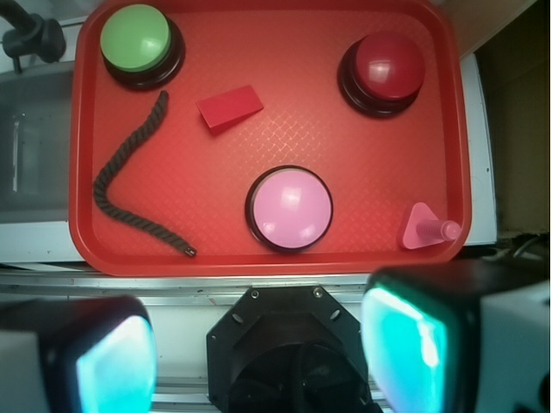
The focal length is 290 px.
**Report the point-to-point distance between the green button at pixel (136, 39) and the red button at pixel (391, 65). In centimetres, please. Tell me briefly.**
~24.8 cm

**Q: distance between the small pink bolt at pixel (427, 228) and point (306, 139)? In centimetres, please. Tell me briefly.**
Around 14.7 cm.

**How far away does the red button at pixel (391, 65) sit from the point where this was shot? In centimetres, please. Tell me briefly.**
I'd estimate 26.6 cm.

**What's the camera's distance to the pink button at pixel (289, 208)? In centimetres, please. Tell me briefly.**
Somewhere near 25.6 cm.

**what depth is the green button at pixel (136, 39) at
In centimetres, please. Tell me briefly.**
Roughly 26.2 cm from the viewpoint.

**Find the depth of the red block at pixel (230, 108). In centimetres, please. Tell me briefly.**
I'd estimate 27.9 cm.

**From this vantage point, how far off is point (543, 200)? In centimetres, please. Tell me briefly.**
About 25.4 cm from the camera.

